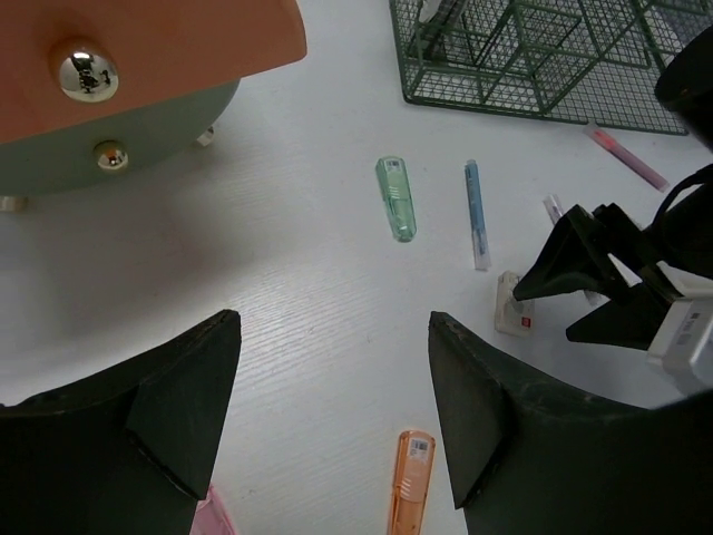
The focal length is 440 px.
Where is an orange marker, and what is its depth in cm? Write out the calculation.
Pixel: (417, 445)
Edges: (393, 481), (427, 486)
Apparent size = sqrt((427 - 393)**2 + (486 - 481)**2) = 34 px
True size ~ 2.6 cm
Depth = focal length * true size / apparent size = 440 * 2.6 / 34 = 33.6 cm
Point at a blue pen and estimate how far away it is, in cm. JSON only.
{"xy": [484, 264], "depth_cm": 41.5}
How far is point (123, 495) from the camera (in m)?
0.075
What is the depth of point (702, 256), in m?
0.248
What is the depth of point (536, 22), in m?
0.574
